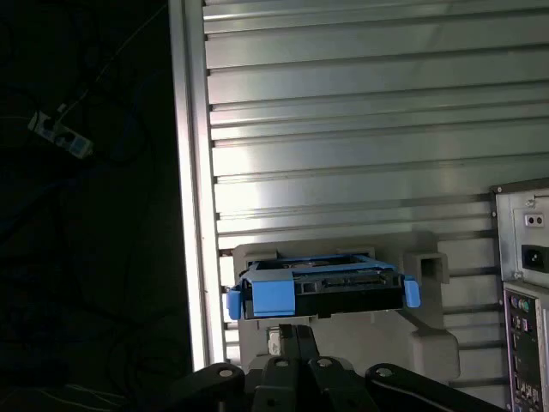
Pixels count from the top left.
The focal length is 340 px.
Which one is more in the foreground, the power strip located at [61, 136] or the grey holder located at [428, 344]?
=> the grey holder
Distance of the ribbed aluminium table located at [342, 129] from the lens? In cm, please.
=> ~37.1cm
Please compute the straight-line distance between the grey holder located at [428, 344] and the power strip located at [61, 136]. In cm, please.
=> ~135.6cm
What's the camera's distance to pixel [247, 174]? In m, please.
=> ~0.372m
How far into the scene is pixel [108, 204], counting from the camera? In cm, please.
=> ~120.7cm
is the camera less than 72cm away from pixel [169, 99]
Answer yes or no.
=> no
